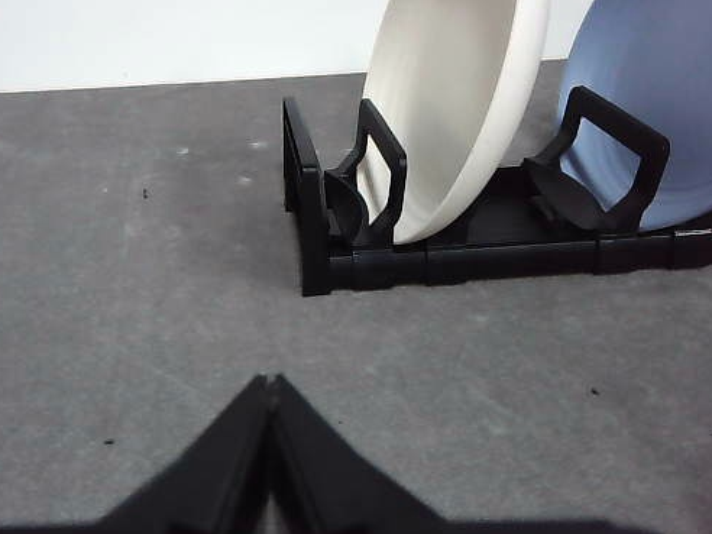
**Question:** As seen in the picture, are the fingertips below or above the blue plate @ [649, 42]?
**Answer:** In the picture, the fingertips are below the blue plate @ [649, 42].

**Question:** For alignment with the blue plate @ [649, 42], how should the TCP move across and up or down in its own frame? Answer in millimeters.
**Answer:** Move 245 mm right and 56 mm up to align with the blue plate @ [649, 42].

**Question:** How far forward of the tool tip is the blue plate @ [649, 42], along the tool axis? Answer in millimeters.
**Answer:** About 346 mm along the axis.

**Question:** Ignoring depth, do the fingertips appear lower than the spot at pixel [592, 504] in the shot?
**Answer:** No.

